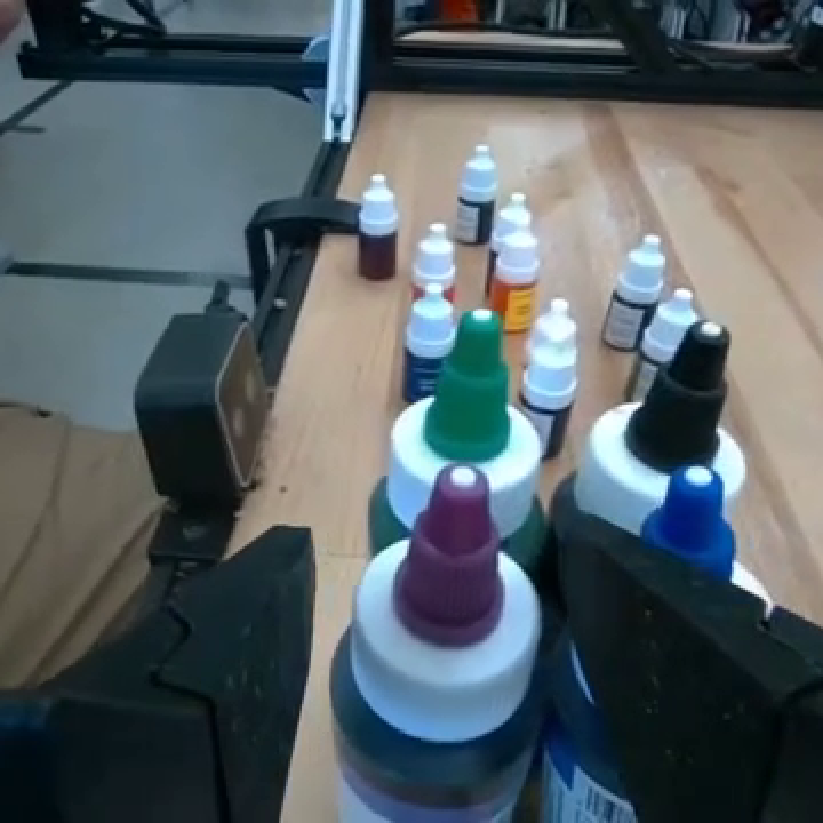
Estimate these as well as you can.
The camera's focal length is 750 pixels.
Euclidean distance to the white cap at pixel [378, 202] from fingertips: 26 cm.
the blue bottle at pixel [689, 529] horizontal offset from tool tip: 4 cm right.
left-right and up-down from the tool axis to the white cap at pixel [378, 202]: 1 cm left, then 3 cm up.
